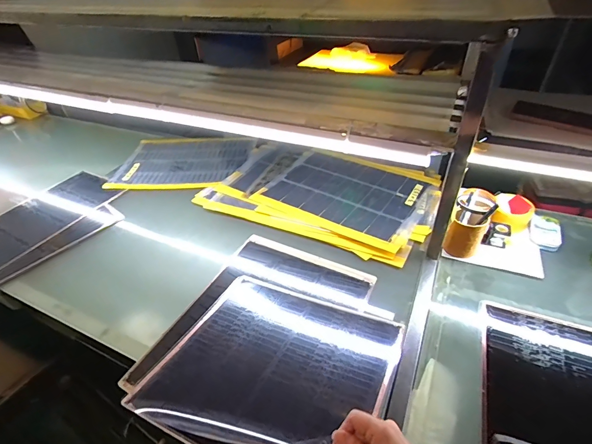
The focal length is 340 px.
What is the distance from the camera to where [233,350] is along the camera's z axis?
2.094 feet

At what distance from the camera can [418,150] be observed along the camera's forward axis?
69.0 centimetres

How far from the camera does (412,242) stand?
88.1 centimetres

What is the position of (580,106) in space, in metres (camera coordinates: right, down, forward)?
(0.558, -0.227, 0.660)

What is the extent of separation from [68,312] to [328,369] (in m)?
0.598

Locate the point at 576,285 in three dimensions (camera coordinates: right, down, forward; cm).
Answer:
(64.7, 14.8, 77.6)

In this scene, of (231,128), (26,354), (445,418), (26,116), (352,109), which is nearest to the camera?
(445,418)

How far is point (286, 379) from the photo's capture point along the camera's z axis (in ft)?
1.901

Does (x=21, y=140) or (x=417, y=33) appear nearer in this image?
(x=417, y=33)

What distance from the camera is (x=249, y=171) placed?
3.902 feet

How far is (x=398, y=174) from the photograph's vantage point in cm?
112.5

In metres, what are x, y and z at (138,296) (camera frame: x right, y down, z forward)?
(-0.386, 0.183, 0.825)

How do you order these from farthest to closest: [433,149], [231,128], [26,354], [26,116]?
[26,116]
[26,354]
[231,128]
[433,149]

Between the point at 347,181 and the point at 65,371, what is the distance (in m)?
1.283

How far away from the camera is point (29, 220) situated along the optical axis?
1.065 meters

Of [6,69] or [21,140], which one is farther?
[21,140]

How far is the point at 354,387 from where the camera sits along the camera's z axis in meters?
0.538

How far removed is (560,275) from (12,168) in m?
2.437

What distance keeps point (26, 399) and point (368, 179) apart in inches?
53.40

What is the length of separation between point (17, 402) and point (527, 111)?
5.582 feet

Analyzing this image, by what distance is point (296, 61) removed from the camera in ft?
8.399

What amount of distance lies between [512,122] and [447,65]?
1.796 m

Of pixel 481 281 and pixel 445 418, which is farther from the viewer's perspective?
pixel 481 281
